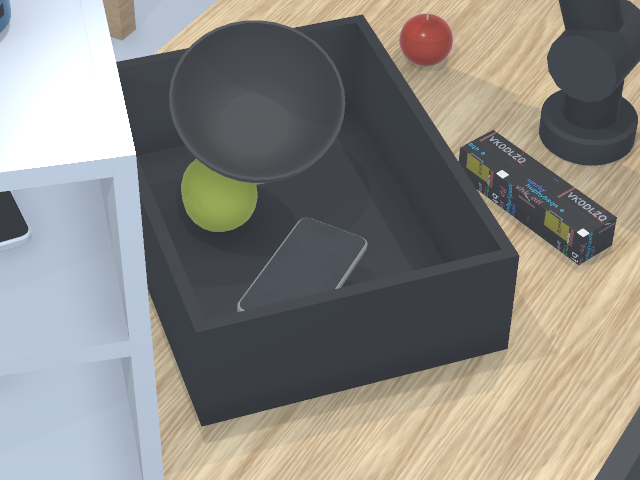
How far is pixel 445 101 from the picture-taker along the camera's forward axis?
5.912ft

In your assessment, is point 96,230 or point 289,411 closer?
point 96,230

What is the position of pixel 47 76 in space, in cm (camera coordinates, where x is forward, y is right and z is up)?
(102.1, -17.3, 10.4)

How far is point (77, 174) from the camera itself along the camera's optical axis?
964 mm

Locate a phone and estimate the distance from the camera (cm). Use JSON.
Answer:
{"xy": [305, 264], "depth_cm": 151.9}

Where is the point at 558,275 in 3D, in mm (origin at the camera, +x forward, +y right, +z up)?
(1593, 236, -35)

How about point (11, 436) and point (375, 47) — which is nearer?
point (11, 436)

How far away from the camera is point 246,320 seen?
137.3cm

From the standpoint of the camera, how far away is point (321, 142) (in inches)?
62.11

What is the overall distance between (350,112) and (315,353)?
1.402 feet

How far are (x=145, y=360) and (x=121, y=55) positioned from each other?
198.2 cm

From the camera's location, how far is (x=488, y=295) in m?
1.458

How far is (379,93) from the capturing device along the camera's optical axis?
5.517 ft

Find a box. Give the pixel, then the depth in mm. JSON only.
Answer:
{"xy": [538, 197], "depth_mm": 1620}

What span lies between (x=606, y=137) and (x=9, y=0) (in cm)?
82.1

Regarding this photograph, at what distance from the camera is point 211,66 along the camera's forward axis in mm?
1602

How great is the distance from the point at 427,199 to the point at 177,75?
0.277m

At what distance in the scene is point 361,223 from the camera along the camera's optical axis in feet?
5.392

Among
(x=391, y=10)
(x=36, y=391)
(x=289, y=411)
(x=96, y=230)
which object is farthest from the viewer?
(x=391, y=10)
